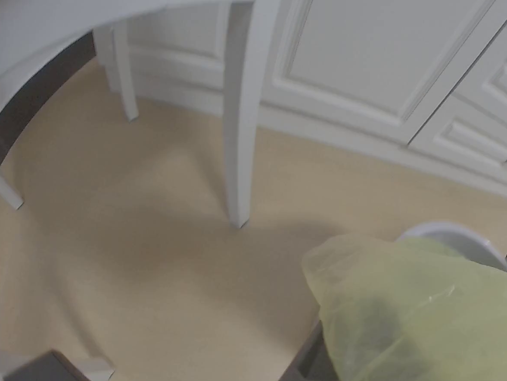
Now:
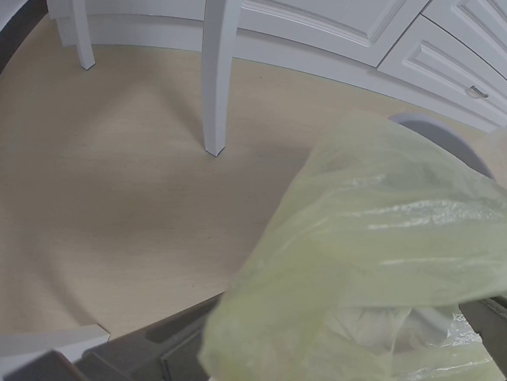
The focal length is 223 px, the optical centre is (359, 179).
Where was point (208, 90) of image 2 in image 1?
[232, 178]
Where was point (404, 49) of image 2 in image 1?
[435, 126]
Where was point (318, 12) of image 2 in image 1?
[349, 92]
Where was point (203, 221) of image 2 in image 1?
[219, 292]
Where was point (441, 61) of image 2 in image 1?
[474, 136]
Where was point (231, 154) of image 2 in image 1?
[254, 229]
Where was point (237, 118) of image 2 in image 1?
[265, 192]
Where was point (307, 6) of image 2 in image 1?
[339, 86]
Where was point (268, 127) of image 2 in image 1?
[294, 203]
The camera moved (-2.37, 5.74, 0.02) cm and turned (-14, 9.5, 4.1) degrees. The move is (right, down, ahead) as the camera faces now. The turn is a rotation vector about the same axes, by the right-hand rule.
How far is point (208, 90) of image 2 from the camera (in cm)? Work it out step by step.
Same point in image 1: (232, 178)
Lens distortion: too large to triangulate
Estimated depth ≈ 22.1 cm
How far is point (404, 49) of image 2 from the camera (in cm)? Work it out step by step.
Same point in image 1: (435, 126)
Lens distortion: too large to triangulate
Estimated depth ≈ 50.6 cm
